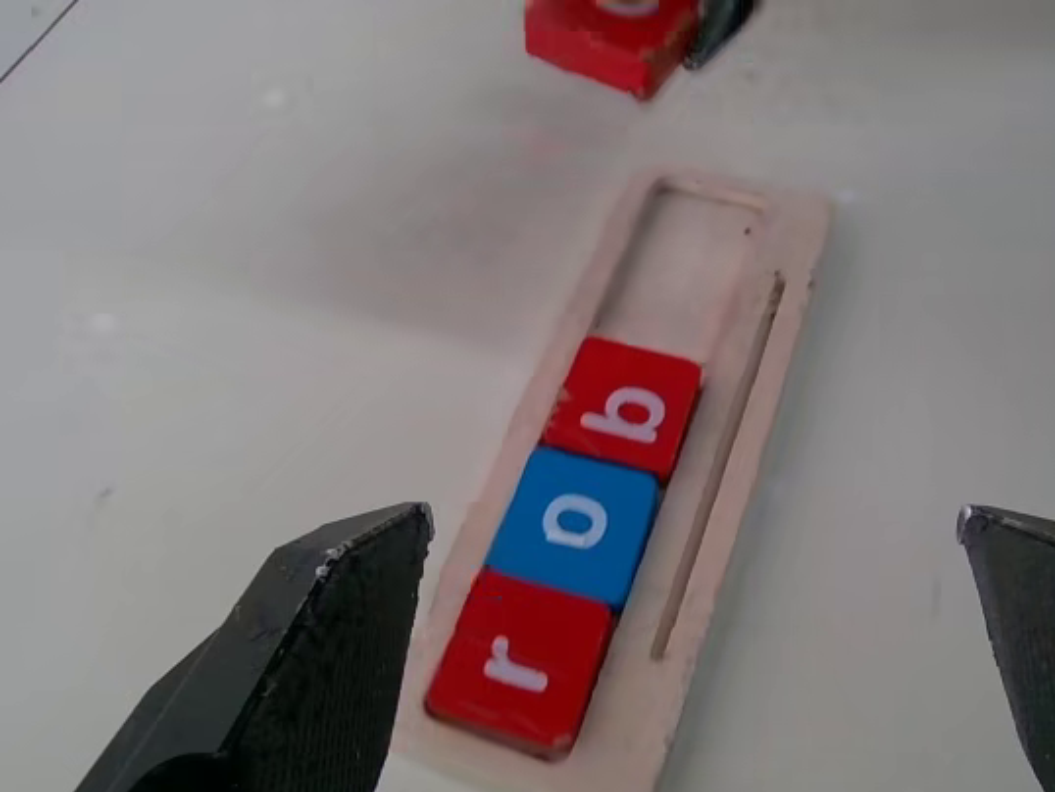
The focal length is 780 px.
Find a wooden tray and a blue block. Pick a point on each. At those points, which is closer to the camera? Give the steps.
Wooden tray: pixel (699, 269), depth ≈ 20.9 cm
Blue block: pixel (573, 534), depth ≈ 17.0 cm
Compare the depths: 17.0 < 20.9
Answer: blue block
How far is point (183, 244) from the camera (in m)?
0.22
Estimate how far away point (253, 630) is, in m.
0.07
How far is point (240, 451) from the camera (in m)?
0.19
